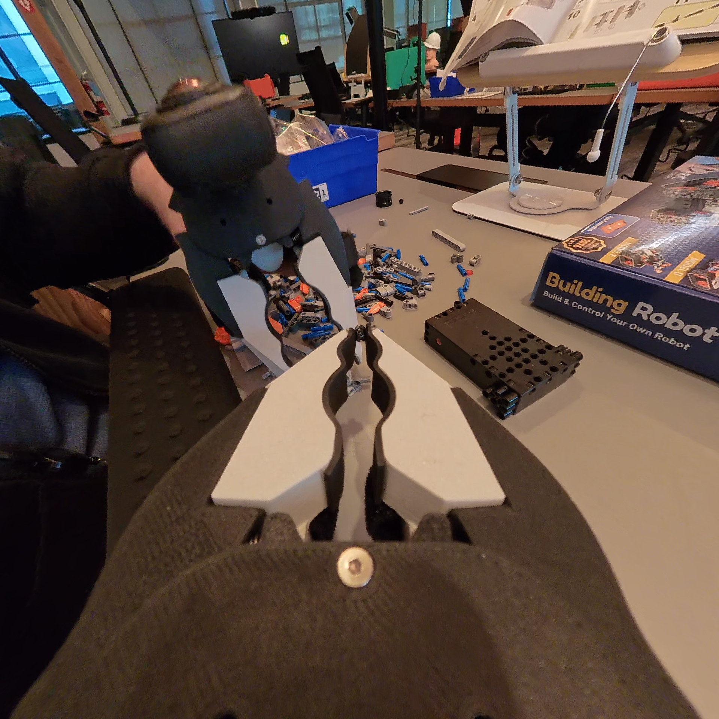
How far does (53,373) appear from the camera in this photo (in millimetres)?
259

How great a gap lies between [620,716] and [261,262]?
229mm

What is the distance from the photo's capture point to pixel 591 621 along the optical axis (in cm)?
4.7

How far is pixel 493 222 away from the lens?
451 millimetres

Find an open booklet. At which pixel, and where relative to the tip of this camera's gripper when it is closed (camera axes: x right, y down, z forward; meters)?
(517,19), offset (0.171, -0.354, 0.175)

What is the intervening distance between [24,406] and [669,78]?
61.5cm

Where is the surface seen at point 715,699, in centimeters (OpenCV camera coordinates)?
(14.2, 13.5, 12.0)

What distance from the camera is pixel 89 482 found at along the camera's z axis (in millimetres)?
233

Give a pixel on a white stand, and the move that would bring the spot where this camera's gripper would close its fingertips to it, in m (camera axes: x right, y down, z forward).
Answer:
(545, 202), offset (0.277, -0.220, 0.299)

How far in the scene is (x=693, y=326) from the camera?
0.209 meters

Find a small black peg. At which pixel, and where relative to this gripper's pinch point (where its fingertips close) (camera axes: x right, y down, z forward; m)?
(360, 333), offset (0.000, 0.003, -0.015)

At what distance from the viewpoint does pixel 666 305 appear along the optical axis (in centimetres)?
21.6

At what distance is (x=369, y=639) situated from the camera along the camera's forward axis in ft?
0.138

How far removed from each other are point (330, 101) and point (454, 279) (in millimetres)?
2746

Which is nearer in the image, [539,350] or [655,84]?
[539,350]

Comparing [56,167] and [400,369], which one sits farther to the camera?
[56,167]

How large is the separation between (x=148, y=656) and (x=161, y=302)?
0.411 metres

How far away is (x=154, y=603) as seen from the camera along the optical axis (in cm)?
4.5

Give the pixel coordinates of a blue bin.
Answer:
(338, 163)

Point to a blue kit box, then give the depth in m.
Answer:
[638, 280], 0.221 m

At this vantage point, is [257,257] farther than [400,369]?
Yes

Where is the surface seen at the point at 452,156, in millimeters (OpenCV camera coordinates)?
(228, -498, 741)
